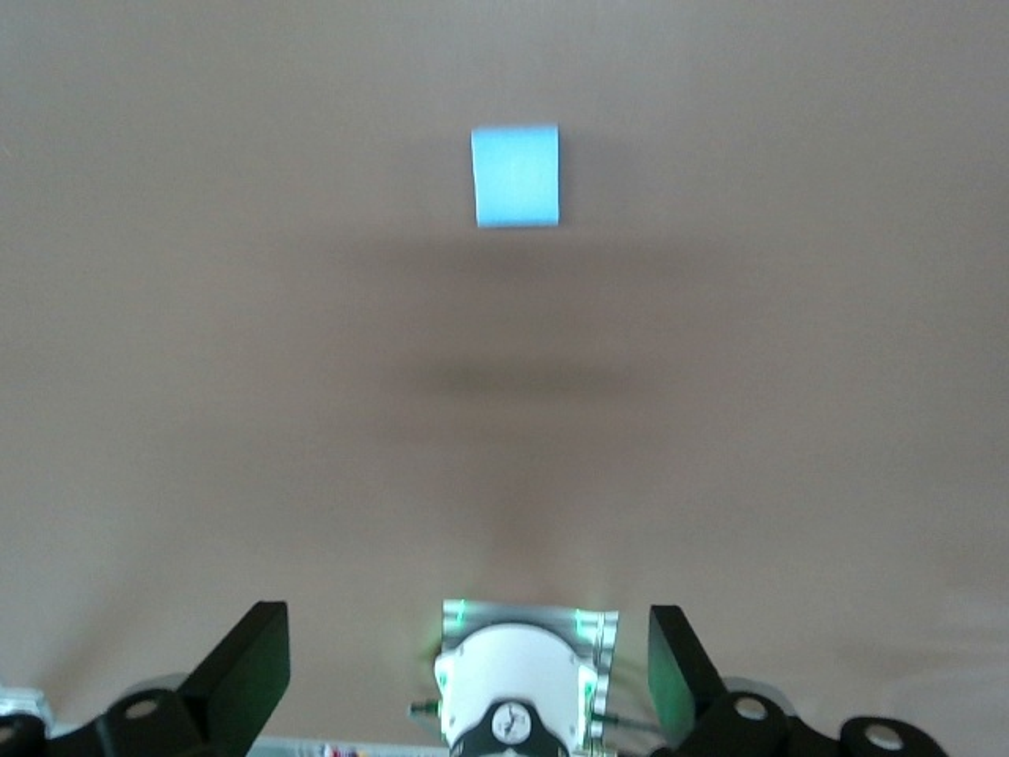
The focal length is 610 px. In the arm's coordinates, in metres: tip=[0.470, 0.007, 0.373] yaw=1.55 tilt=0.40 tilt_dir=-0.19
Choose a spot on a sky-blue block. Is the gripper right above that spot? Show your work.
Sky-blue block: pixel (516, 158)
Where the gripper would land: (526, 251)
Error right in the image ≈ -0.007 m
Error up in the image ≈ 0.072 m
Image right, in the arm's axes = (cos(yaw), sin(yaw)) = (cos(1.55), sin(1.55)) = (0.021, 1.000)
Image up, in the arm's axes = (-sin(yaw), cos(yaw)) = (-1.000, 0.021)
Move = error right × image right + error up × image up = -0.007 × (0.021, 1.000) + 0.072 × (-1.000, 0.021) = (-0.072, -0.005) m
New position = tip + move = (0.470, 0.007) + (-0.072, -0.005) = (0.398, 0.002) m
Length of the move = √((-0.072)² + (-0.005)²) = 0.072 m
Lined up (within 0.02 m)? 0.072 ≥ 0.02, so no
